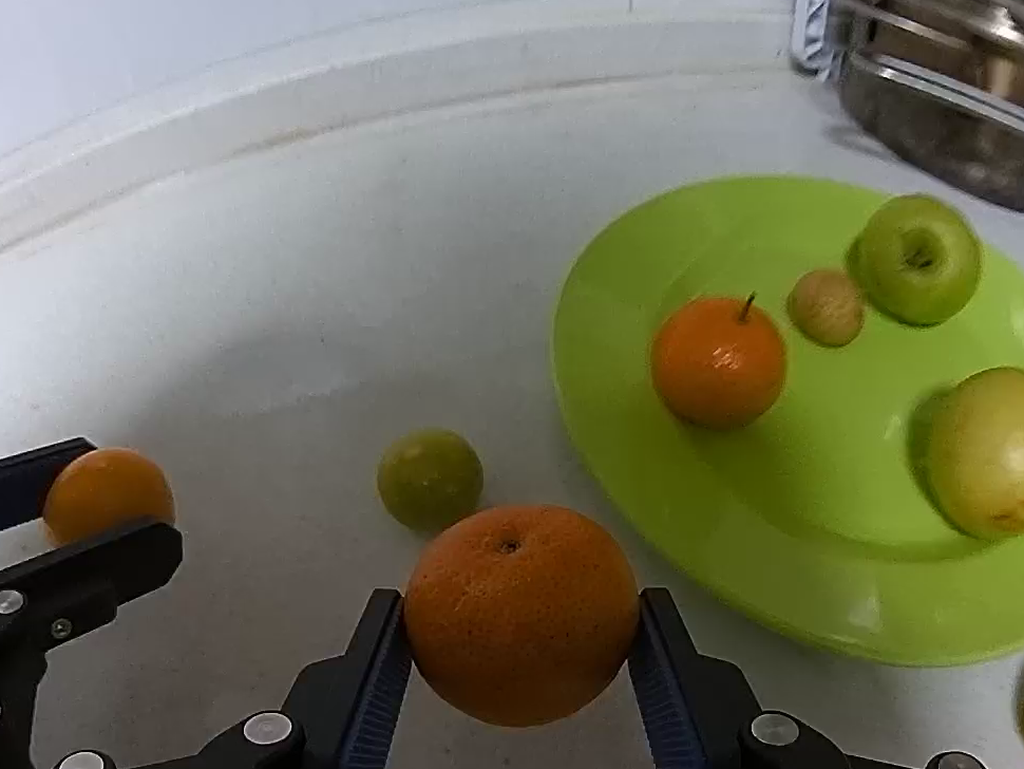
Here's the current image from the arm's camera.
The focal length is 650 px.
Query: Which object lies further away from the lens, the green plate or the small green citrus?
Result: small green citrus
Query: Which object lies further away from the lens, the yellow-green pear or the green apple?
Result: green apple
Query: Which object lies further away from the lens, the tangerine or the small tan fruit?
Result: small tan fruit
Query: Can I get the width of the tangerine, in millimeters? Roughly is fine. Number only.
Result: 40
